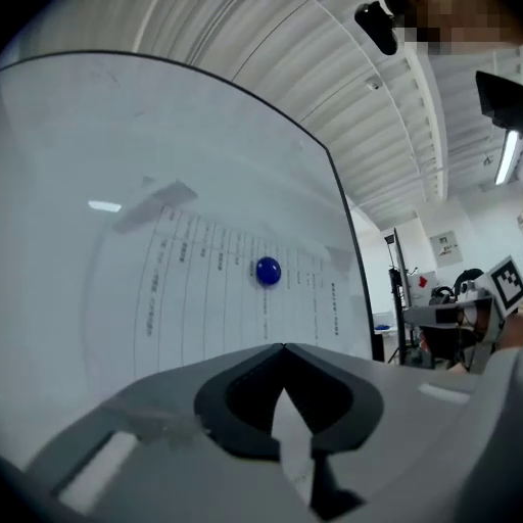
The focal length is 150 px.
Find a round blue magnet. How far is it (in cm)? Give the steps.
Position in the image: (268, 271)
Endpoints: (268, 256), (268, 286)
Span in the image = 286 - 256 = 30 px
Actual span: about 2.9 cm
Depth = focal length * actual span / span in the image = 150 * 2.9 / 30 = 14.5 cm
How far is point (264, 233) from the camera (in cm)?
16.6
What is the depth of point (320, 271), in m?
0.21
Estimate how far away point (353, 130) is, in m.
1.22
